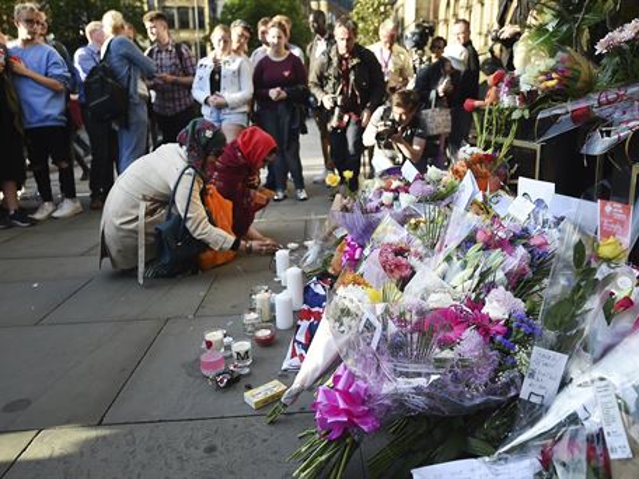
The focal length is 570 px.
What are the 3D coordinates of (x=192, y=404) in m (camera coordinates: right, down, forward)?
(-0.56, 0.73, 2.57)

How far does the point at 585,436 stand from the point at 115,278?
12.8 feet

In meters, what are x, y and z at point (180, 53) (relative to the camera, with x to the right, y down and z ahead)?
(-1.67, -2.24, 7.05)

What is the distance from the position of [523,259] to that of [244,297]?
88.5 inches

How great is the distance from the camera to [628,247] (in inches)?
83.8

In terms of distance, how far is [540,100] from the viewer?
332cm

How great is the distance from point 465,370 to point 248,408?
121cm

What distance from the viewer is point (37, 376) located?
295 centimetres

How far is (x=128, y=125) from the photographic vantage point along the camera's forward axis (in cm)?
661

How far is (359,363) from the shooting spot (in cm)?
170

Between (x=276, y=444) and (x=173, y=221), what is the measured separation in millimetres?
2248

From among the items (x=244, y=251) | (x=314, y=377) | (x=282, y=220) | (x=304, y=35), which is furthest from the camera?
(x=304, y=35)

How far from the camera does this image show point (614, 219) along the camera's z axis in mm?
2218

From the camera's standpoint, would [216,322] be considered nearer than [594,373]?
No

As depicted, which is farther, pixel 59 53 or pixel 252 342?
pixel 59 53

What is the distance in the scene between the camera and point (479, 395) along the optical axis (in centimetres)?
162

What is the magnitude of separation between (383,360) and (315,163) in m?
8.63

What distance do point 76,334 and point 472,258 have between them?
2.46 meters

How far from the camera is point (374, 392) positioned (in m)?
1.66

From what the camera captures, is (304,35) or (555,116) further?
(304,35)

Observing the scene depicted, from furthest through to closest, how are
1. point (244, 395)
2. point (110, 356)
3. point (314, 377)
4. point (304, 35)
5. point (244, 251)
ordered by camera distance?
point (304, 35), point (244, 251), point (110, 356), point (244, 395), point (314, 377)

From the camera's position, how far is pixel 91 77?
631 cm

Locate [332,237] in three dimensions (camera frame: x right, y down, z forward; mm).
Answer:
(92, -14, 3880)
